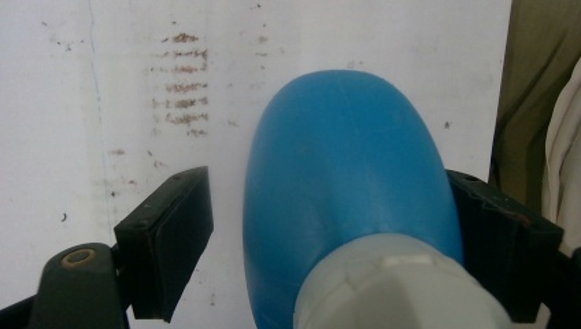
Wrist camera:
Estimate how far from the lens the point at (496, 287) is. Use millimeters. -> 71 mm
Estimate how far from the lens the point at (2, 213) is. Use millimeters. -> 217 mm
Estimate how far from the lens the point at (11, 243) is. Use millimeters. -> 220 mm
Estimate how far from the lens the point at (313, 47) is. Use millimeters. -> 214 mm
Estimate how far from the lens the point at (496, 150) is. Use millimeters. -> 386 mm
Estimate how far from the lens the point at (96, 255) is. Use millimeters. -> 64 mm
